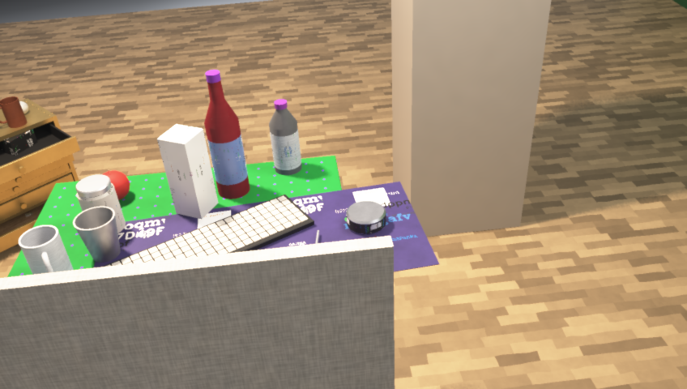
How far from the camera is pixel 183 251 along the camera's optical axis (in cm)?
125.4

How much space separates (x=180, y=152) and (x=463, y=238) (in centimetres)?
155.5

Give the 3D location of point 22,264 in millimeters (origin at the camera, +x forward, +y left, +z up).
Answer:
(1276, 671, -146)

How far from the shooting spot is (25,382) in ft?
2.50

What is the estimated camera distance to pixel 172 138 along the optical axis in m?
1.28

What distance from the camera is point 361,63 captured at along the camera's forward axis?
13.694 ft

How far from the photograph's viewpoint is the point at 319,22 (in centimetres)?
492.9

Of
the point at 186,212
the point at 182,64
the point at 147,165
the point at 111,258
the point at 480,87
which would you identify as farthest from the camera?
the point at 182,64

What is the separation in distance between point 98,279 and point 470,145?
1.85m

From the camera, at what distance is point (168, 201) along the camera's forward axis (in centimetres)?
144.2

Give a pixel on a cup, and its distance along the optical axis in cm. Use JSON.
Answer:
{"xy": [101, 237], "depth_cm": 122.3}

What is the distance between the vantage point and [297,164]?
1.51 m

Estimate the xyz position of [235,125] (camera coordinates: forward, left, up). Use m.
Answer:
(1.348, 0.239, 0.153)

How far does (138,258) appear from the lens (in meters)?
1.25

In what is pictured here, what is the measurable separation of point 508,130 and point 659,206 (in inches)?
34.49

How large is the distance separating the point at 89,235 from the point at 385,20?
13.240ft

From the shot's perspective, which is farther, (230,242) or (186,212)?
(186,212)

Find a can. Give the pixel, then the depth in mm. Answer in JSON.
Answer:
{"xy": [366, 217], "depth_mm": 1287}

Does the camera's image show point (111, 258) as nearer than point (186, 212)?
Yes
